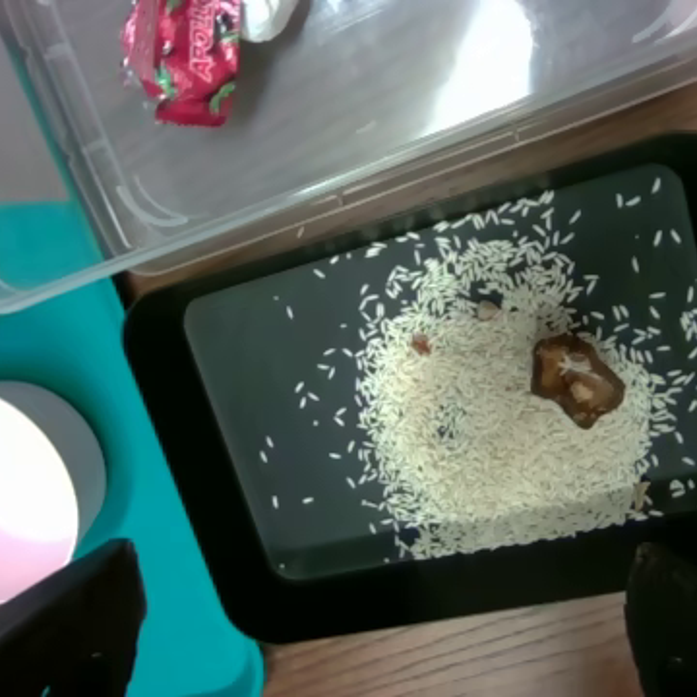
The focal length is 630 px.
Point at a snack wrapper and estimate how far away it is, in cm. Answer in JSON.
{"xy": [179, 55], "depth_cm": 24.4}
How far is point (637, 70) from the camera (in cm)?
26.3
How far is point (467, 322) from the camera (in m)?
0.300
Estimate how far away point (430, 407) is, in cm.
31.3
